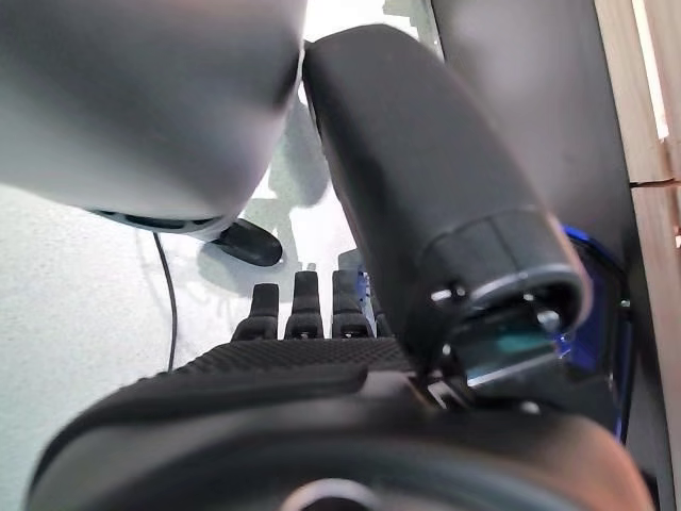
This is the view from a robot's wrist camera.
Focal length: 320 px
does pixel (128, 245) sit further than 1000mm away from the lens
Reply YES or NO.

NO.

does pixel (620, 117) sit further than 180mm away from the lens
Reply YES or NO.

YES.

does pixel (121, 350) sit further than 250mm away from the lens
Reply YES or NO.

YES.

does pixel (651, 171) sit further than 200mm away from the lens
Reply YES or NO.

YES.

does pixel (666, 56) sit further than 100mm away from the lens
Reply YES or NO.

YES.

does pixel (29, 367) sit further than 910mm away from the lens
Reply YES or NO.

NO.

